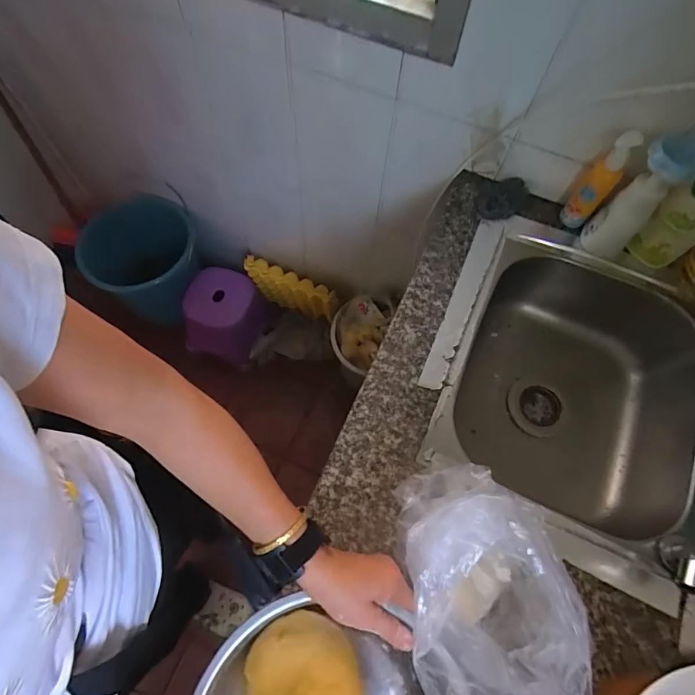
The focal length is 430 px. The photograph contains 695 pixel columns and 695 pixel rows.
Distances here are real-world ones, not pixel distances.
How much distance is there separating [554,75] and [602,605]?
26.13 inches

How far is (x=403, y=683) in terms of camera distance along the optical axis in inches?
18.42

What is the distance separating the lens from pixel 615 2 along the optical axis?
1.610 feet

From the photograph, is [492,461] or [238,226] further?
[238,226]

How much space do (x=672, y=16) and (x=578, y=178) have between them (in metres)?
0.203

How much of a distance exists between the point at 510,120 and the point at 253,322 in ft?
3.186

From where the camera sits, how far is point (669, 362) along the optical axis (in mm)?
697

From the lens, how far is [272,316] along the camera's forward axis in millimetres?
1403

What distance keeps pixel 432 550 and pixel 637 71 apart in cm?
64.1

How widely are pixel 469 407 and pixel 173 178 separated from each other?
1.102m

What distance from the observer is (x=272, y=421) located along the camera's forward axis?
1.295 metres

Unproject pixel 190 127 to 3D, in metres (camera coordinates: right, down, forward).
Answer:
(-0.413, -0.578, 1.136)

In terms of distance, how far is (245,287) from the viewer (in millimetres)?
1298

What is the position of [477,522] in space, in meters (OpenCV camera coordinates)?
(0.118, 0.160, 0.397)

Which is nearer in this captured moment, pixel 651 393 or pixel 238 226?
pixel 651 393

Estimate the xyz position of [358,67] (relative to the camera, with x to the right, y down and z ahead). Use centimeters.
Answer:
(1.7, -43.7, 67.8)

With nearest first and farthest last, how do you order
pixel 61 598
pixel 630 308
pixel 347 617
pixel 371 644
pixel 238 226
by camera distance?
pixel 61 598 < pixel 347 617 < pixel 371 644 < pixel 630 308 < pixel 238 226

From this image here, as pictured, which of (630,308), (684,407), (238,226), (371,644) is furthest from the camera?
(238,226)

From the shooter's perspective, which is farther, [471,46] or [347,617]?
[471,46]

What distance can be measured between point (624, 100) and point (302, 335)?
39.62 inches

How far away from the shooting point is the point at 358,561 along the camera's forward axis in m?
0.425

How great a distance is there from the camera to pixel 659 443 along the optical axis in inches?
27.86

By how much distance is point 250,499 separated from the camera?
0.379 meters
